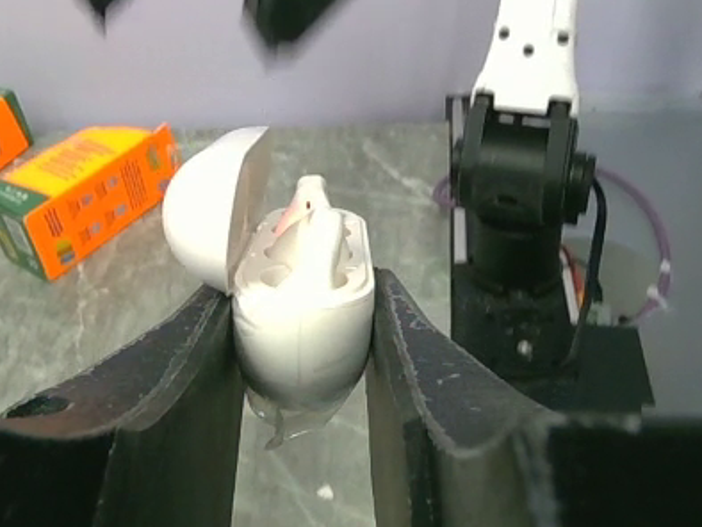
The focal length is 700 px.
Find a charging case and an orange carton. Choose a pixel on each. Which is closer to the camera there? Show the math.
Charging case: at (300, 283), depth: about 11.3 cm
Orange carton: at (50, 210), depth: about 56.0 cm
Compare the depths: 11.3 < 56.0
Closer: charging case
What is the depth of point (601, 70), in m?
0.733
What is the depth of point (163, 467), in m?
0.068
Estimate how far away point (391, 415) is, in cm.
9.0
